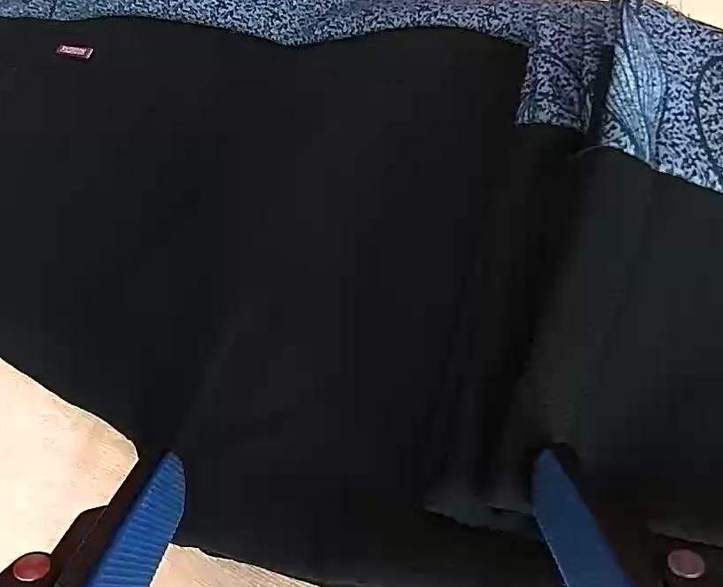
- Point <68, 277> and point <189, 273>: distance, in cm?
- about 5.3 centimetres
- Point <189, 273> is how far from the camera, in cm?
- about 16.8 centimetres
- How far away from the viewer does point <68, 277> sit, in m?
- about 0.179 metres
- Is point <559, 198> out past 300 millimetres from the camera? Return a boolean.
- false
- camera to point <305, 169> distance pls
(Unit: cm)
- about 16.3 centimetres
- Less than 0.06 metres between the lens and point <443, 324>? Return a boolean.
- false
